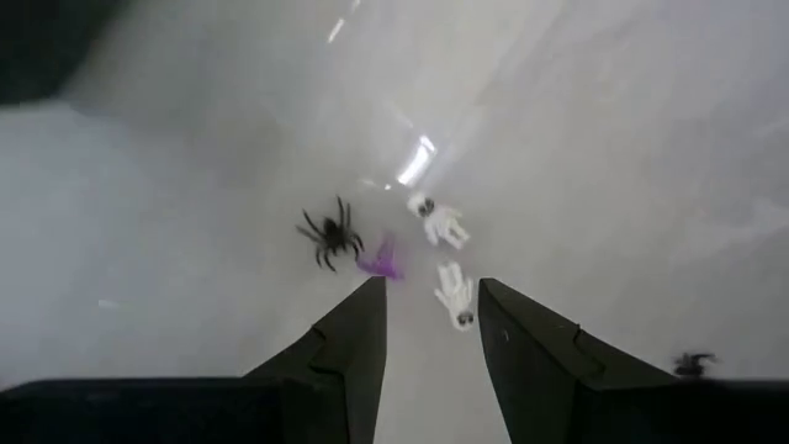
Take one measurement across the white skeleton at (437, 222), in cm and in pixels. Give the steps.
Real size ~ 1.8 cm
Edges: (429, 240), (445, 206)
Apparent size = sqrt((445 - 429)**2 + (240 - 206)**2) = 38 px
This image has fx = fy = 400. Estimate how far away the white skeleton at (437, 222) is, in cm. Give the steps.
Distance from the camera = focal length * real size / apparent size = 400 * 1.8 / 38 = 18.9 cm
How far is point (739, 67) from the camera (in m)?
0.228
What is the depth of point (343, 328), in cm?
7.5
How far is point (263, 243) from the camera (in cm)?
18.9
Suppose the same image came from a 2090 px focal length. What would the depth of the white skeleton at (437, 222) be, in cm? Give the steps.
Distance from the camera = focal length * real size / apparent size = 2090 * 1.8 / 38 = 99.0 cm
